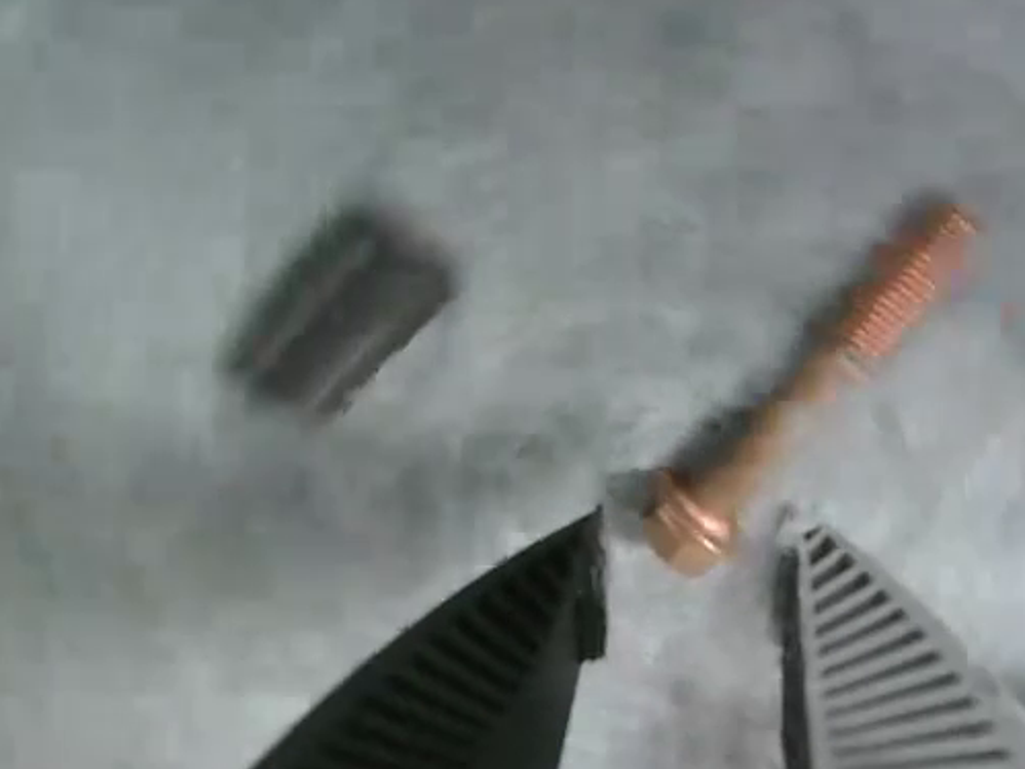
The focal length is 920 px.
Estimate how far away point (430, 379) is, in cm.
15.5
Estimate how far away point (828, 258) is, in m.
0.15
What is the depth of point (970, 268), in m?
0.15
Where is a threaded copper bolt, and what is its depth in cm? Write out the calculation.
Location: (691, 525)
Edges: (660, 555), (947, 204)
Span in the image = √((947 - 660)² + (555 - 204)²) = 453 px
Physical span ≈ 7.6 cm
Depth = focal length × physical span / span in the image = 920 × 7.6 / 453 = 15.4 cm
